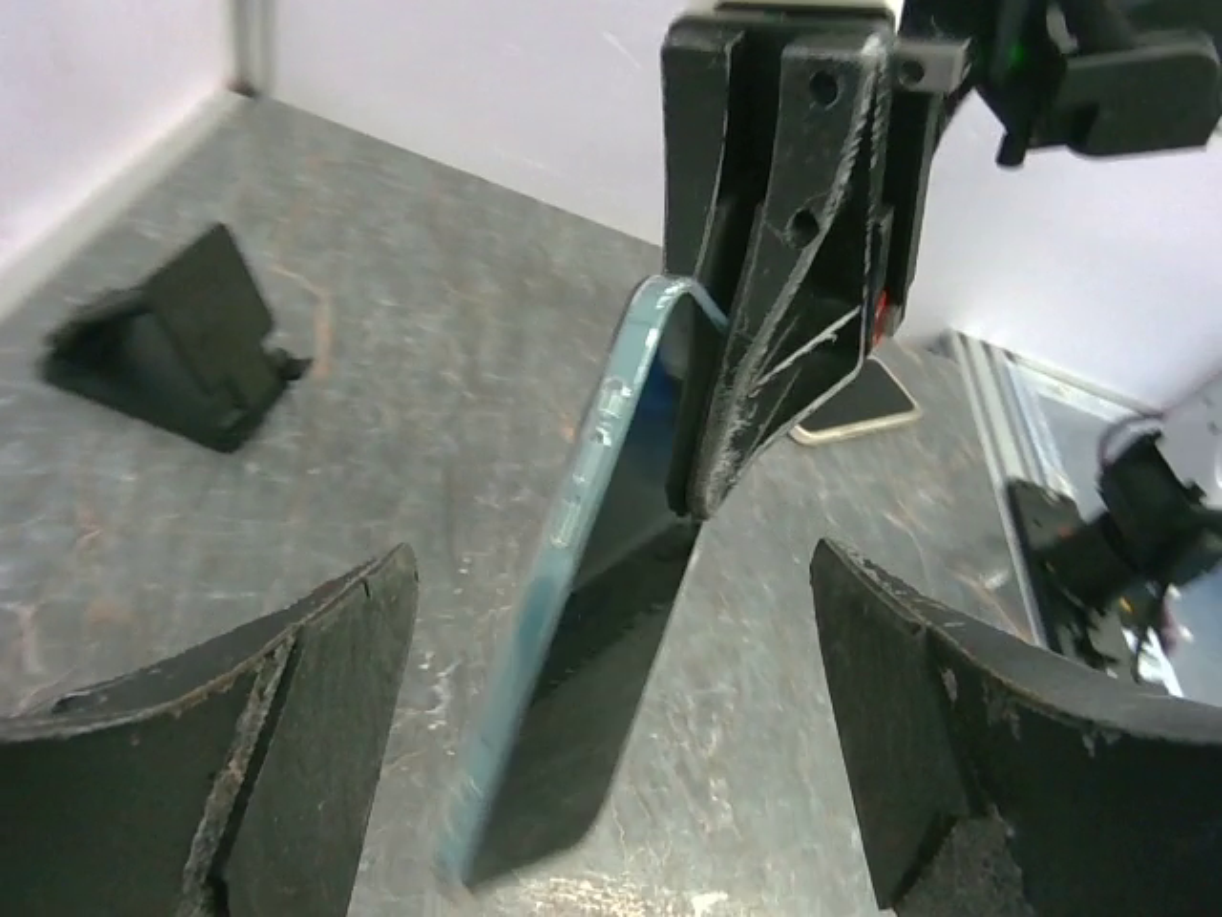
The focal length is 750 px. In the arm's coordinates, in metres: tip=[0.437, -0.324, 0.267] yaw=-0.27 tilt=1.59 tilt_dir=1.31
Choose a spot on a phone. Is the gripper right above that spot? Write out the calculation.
Phone: pixel (566, 688)
Where the gripper would land: (579, 621)
Gap right in the picture: about 0.001 m
Gap up in the picture: about -0.008 m
Picture right, in the arm's axes = (cos(yaw), sin(yaw)) = (cos(-0.27), sin(-0.27)) = (0.964, -0.267)
Picture up, in the arm's axes = (-sin(yaw), cos(yaw)) = (0.267, 0.964)
Move = gap right * picture right + gap up * picture up = 0.001 * (0.964, -0.267) + (-0.008) * (0.267, 0.964) = (-0.001, -0.008) m
New position = tip + move = (0.437, -0.324) + (-0.001, -0.008) = (0.436, -0.332) m
Distance to move = sqrt((-0.001)^2 + (-0.008)^2) = 0.008 m
Lined up (within 0.02 m)? 0.008 < 0.02, so yes
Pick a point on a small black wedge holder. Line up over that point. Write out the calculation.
Small black wedge holder: pixel (201, 335)
Where the gripper would land: (579, 621)
Gap right in the picture: about -0.171 m
Gap up in the picture: about 0.212 m
Picture right, in the arm's axes = (cos(yaw), sin(yaw)) = (cos(-0.27), sin(-0.27)) = (0.964, -0.267)
Picture up, in the arm's axes = (-sin(yaw), cos(yaw)) = (0.267, 0.964)
Move = gap right * picture right + gap up * picture up = -0.171 * (0.964, -0.267) + 0.212 * (0.267, 0.964) = (-0.108, 0.250) m
New position = tip + move = (0.437, -0.324) + (-0.108, 0.250) = (0.329, -0.074) m
Distance to move = sqrt((-0.108)^2 + 0.250^2) = 0.272 m
Lined up already (within 0.02 m)? 0.272 >= 0.02, so no
